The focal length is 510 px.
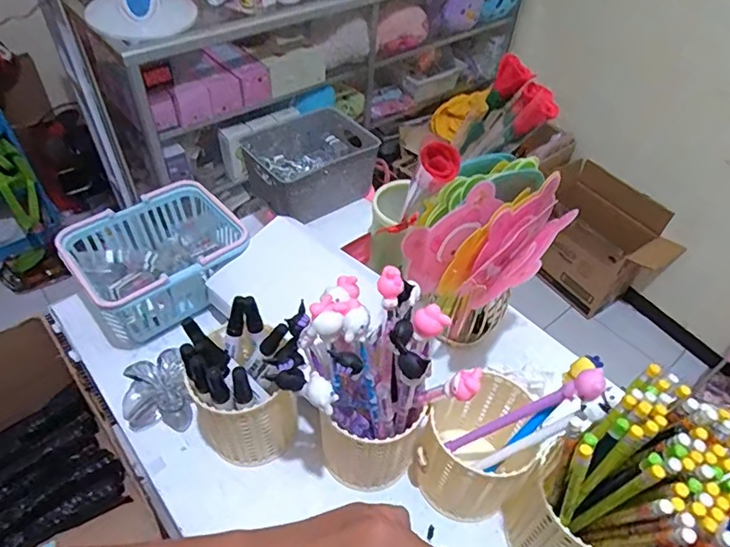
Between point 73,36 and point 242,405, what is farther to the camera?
point 73,36

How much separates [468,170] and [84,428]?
68.2 cm

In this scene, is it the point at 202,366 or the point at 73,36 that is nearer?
the point at 202,366

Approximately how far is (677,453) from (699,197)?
5.526ft

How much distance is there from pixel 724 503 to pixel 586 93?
1873mm

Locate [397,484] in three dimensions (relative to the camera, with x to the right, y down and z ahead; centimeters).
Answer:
(2.8, 18.2, 43.5)

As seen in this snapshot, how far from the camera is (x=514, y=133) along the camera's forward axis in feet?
1.409

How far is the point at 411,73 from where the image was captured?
184.1 cm

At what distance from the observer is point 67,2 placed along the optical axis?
1.238 m

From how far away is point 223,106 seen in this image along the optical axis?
4.416ft

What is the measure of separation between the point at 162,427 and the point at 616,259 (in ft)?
5.448

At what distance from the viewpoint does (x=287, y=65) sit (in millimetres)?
1427

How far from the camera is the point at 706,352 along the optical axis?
1.748 m

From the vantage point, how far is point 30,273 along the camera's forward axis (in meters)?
1.810

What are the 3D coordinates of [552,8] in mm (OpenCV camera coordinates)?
(670, -946, 1806)

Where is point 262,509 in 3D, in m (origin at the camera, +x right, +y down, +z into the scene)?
(-0.084, 0.195, 0.417)

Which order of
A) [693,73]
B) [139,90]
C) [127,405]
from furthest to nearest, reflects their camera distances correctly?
[693,73]
[139,90]
[127,405]

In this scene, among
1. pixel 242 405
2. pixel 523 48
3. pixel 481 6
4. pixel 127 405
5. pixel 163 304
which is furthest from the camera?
pixel 523 48

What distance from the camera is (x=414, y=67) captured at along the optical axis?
1829mm

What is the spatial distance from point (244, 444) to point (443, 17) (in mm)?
1729

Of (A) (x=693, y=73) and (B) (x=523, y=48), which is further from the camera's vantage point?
(B) (x=523, y=48)

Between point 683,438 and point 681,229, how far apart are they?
5.625 feet

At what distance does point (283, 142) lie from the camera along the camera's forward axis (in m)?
0.627
